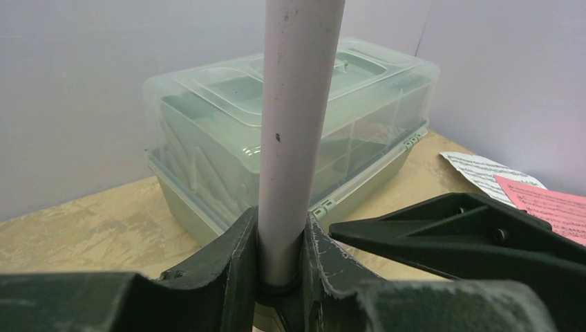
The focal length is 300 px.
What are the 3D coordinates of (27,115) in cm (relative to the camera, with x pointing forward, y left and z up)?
(36.7, 33.4, 6.4)

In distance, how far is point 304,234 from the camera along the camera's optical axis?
11.4cm

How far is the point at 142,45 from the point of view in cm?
40.5

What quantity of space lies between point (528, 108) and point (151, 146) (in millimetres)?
719

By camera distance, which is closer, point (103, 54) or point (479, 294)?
point (479, 294)

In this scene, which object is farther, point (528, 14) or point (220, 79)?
point (528, 14)

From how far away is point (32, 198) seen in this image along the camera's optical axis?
0.413 metres

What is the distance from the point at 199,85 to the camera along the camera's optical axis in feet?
1.038

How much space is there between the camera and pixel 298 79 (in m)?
0.079

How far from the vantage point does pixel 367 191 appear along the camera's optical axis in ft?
1.551

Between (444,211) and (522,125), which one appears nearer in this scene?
(444,211)

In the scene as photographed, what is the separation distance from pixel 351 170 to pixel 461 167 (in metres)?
0.346

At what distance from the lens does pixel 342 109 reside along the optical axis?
324mm

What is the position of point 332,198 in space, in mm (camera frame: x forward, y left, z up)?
(348, -42, -36)

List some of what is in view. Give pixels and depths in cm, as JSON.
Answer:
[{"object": "music stand pole", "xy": [298, 104], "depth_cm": 8.3}]

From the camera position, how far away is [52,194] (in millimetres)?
426

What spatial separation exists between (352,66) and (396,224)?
0.331 meters

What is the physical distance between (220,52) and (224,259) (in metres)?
0.455
